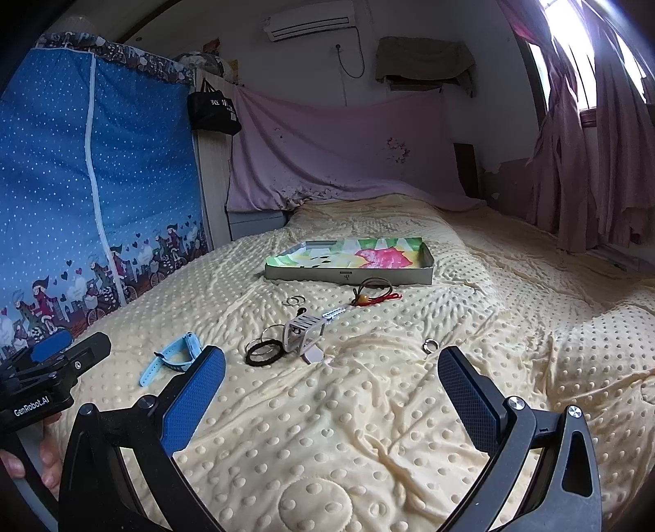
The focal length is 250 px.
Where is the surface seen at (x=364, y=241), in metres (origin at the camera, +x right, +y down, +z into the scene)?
(0.100, -0.097, 0.700)

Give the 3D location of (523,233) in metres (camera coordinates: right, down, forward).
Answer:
(0.898, -0.199, 0.894)

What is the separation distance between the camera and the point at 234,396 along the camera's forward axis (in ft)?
0.776

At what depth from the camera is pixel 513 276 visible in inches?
22.80

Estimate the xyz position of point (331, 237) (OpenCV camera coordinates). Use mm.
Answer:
(9, -132, 859)

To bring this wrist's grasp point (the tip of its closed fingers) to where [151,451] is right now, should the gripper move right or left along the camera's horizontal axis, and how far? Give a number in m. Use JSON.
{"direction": "left", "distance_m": 0.048}

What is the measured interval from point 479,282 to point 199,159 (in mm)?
1639

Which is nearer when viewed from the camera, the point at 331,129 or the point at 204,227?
the point at 204,227

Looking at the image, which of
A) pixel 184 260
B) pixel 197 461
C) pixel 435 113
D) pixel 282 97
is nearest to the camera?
pixel 197 461

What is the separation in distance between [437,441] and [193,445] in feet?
0.734

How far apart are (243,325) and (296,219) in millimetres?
1107

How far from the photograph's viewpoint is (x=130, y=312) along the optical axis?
393 mm

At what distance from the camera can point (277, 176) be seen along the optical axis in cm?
165.8

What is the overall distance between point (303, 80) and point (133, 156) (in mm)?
1558

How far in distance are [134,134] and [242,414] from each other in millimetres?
1233

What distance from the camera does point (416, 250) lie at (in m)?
0.648

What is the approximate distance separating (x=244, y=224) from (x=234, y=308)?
140.0 centimetres

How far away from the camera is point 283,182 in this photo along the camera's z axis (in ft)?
5.386

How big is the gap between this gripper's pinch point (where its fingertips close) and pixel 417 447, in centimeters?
13.3

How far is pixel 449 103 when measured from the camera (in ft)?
4.950

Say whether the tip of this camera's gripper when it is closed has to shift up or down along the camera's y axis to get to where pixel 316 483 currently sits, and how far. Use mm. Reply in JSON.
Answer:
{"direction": "down", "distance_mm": 112}

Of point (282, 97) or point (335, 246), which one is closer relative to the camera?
point (335, 246)

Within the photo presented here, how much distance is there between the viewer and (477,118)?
1447mm

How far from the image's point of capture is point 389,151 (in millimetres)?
1712

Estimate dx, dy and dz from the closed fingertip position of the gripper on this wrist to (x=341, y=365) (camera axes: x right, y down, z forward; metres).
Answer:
(0.012, 0.061, 0.134)

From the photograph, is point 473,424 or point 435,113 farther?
point 435,113

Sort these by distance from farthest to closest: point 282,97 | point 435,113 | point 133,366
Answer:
point 282,97
point 435,113
point 133,366
